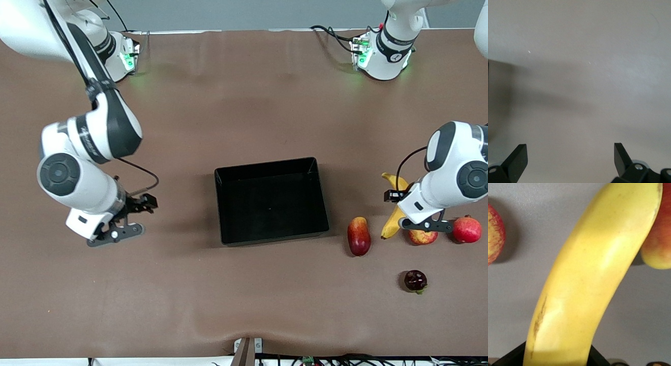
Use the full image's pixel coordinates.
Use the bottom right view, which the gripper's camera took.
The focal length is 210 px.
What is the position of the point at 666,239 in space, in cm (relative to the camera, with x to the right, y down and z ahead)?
(7.4, -3.0, 18.5)

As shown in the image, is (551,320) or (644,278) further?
(644,278)

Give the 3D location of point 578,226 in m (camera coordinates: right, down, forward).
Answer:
(-0.001, -0.026, 0.114)

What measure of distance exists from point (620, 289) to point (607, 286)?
0.15 metres

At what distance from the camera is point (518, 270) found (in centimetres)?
24.2

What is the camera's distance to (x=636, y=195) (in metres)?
0.10

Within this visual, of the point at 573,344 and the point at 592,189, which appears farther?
the point at 592,189

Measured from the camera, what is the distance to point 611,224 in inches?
4.06

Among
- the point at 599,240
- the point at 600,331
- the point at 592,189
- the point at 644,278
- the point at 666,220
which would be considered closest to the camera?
the point at 599,240

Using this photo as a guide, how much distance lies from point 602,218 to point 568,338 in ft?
0.20

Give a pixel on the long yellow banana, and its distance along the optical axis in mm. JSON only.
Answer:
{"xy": [585, 287], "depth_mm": 106}

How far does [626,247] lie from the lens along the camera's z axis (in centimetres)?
10.6

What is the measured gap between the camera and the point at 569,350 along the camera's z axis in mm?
111

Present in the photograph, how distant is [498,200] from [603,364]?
19.0 centimetres

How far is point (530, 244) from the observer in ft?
0.76

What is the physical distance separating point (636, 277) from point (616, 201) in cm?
15.5

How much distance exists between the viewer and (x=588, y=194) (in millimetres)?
217

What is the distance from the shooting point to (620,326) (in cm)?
26.7
